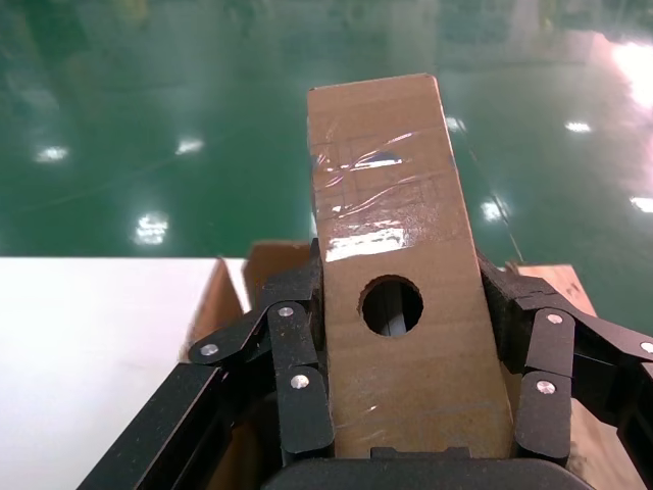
Which is nearer to the camera, would you say: pixel (x=82, y=425) or pixel (x=607, y=157)? pixel (x=82, y=425)
what depth is pixel (x=545, y=94) at
In meters, please. 2.22
Guess how far pixel (x=569, y=227) is from the lens. In meters, please. 1.67
From where this photo was taken, how far away is pixel (x=606, y=223)? In meters, please. 1.69
depth from camera for pixel (x=624, y=99)
In meters, please. 2.19
How far away does pixel (x=503, y=160) sit from the point where this was shot? In meters, please. 1.91
